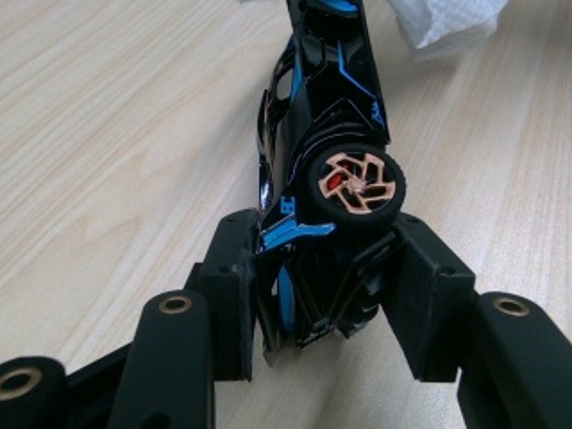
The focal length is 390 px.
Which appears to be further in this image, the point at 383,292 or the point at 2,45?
the point at 2,45

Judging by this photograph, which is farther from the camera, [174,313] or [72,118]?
[72,118]

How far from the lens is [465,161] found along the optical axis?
0.554 feet

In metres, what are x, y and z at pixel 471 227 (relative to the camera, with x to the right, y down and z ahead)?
(0.072, 0.005, 0.151)

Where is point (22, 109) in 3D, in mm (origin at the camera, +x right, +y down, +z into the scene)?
(-140, -55, 203)

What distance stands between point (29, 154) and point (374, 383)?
7.23 inches

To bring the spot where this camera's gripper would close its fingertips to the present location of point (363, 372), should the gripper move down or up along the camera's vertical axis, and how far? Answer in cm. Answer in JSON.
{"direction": "down", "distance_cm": 4.3}

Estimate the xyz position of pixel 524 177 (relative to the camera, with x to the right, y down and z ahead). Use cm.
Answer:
(10.0, -1.5, 16.2)

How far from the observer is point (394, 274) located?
3.41 inches

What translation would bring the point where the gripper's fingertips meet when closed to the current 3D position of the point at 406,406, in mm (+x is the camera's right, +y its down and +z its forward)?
(28, 52, 5)

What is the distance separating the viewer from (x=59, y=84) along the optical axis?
213 millimetres

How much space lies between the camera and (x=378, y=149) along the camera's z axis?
75 mm

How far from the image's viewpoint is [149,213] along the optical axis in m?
0.163

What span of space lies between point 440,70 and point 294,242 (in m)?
0.164

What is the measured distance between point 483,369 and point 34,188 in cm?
18.6

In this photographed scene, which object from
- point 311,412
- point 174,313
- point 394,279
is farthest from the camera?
point 311,412

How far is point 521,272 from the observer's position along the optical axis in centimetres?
14.0

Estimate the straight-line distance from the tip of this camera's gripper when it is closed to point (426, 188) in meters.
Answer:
0.072

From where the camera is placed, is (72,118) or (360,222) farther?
(72,118)

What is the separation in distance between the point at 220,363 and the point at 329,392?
0.198 ft

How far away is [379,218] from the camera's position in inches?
2.89

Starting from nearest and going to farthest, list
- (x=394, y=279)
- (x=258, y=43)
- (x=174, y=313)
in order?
1. (x=174, y=313)
2. (x=394, y=279)
3. (x=258, y=43)

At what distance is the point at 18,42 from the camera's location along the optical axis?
239 mm

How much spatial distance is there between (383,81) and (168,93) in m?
0.112

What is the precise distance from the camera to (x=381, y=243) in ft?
0.271

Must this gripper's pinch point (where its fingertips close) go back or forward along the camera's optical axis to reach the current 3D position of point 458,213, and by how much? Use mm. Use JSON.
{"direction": "forward", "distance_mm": 41}

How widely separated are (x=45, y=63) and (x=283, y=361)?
218 mm
